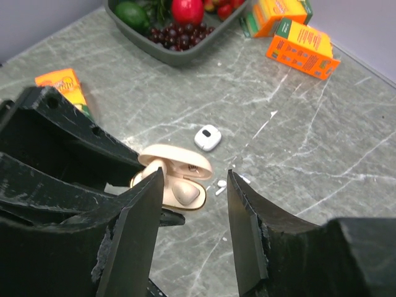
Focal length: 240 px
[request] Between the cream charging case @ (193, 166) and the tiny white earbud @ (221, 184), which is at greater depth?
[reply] The farther one is the tiny white earbud.
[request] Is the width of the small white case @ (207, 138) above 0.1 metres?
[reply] No.
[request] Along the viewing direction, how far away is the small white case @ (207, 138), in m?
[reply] 0.488 metres or so.
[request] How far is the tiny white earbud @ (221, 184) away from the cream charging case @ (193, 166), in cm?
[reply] Around 31.3 centimetres, point to point.
